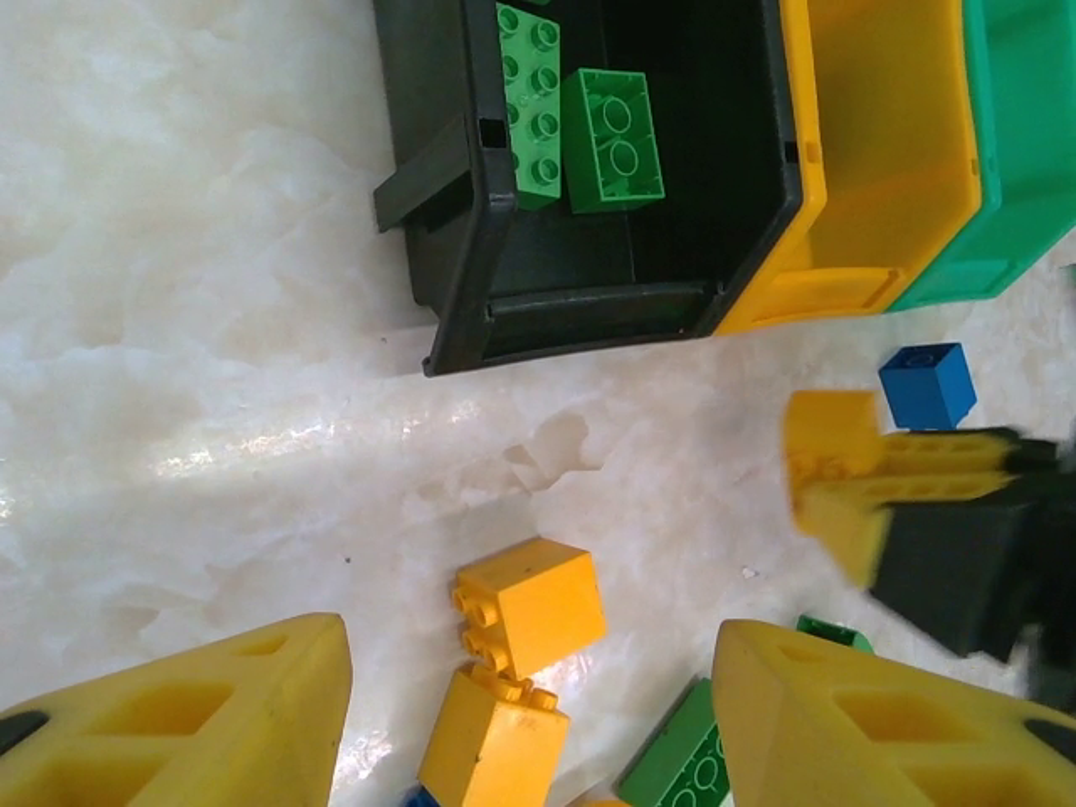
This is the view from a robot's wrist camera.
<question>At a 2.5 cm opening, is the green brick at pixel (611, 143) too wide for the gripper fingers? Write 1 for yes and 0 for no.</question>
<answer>1</answer>
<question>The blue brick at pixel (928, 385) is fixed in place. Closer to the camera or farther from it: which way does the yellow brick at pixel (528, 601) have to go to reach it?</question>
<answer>Farther.</answer>
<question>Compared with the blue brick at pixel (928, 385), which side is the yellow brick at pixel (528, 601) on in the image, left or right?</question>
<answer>Left.</answer>
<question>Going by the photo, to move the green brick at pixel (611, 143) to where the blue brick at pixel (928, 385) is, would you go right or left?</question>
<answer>Right.</answer>
